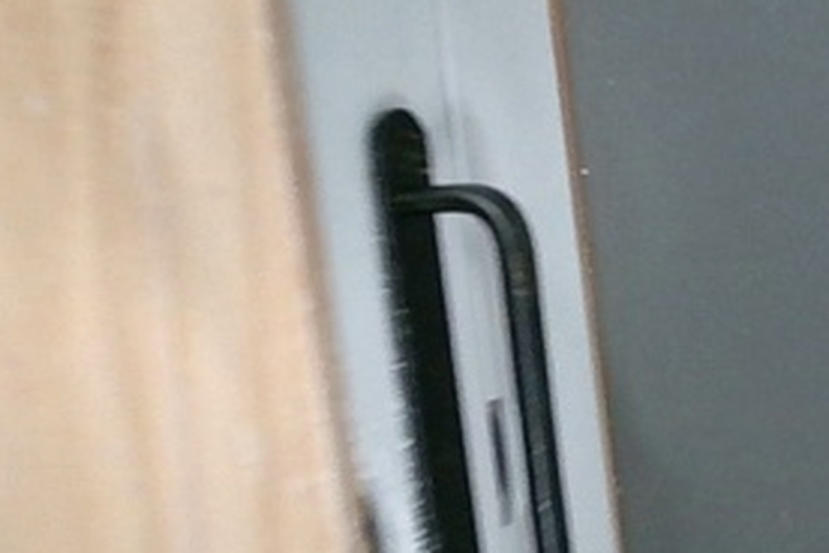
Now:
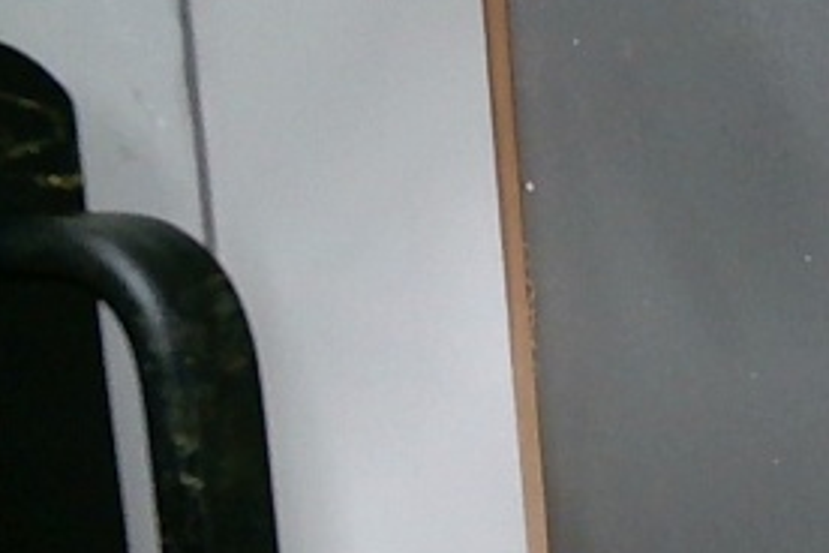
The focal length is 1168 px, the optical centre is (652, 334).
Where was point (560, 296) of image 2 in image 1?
[607, 239]
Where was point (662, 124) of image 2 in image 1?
[667, 130]
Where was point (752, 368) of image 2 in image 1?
[730, 275]
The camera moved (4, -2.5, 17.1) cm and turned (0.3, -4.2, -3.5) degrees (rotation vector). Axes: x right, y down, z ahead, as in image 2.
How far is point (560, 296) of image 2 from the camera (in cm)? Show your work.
Match in image 1: (607, 239)
Lens distortion: small
With the camera's turn undone = (607, 239) rotated by (-0.3, 4.2, 3.5) degrees = (698, 245)
Shift in x = 698 - 560 = 138 px
Pixels from centre = 698 - 652 = 46 px
Depth = (focal length * move right - pixels from centre * move ahead) / shift = (1168 * 4 - 46 * 17.1) / 138 = (4672 - 786.6) / 138 = 3885.4 / 138 = 28.2 cm
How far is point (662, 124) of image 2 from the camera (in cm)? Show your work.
Match in image 1: (667, 130)
Lens distortion: small
With the camera's turn undone = (667, 130) rotated by (-0.3, 4.2, 3.5) degrees = (765, 139)
Shift in x = 765 - 662 = 103 px
Pixels from centre = 765 - 652 = 113 px
Depth = (focal length * move right - pixels from centre * move ahead) / shift = (1168 * 4 - 113 * 17.1) / 103 = (4672 - 1932.3) / 103 = 2739.7 / 103 = 26.6 cm
